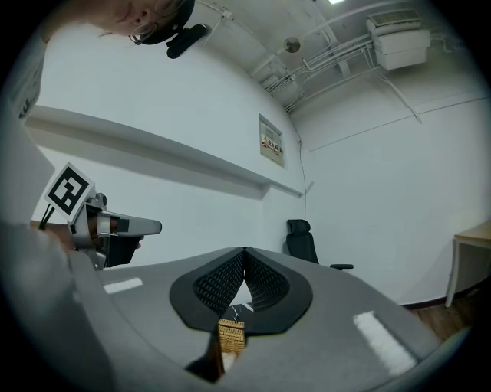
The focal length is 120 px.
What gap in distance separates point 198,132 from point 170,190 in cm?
36.3

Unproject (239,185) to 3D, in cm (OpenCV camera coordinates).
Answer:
(-5.9, -4.3, 92.0)

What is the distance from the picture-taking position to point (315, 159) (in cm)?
141.6

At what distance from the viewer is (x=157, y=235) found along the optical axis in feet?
1.592

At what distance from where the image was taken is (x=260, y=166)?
35.18 inches

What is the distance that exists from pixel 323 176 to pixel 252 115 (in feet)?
3.631

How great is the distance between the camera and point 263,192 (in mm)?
1065

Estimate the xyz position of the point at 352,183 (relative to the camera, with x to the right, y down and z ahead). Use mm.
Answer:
(1189, -86, 1023)

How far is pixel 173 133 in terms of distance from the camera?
486 millimetres

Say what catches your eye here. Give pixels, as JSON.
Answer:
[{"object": "box", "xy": [229, 335]}]

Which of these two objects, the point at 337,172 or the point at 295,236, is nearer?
the point at 295,236

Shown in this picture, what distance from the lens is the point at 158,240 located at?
1.586 feet

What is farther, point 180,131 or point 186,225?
point 186,225

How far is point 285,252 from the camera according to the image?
999 millimetres

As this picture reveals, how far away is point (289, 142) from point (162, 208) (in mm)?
1558

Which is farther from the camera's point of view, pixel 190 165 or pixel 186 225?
pixel 190 165

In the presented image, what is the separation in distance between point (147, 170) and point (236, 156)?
1.749ft

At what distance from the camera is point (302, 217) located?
1.345 meters
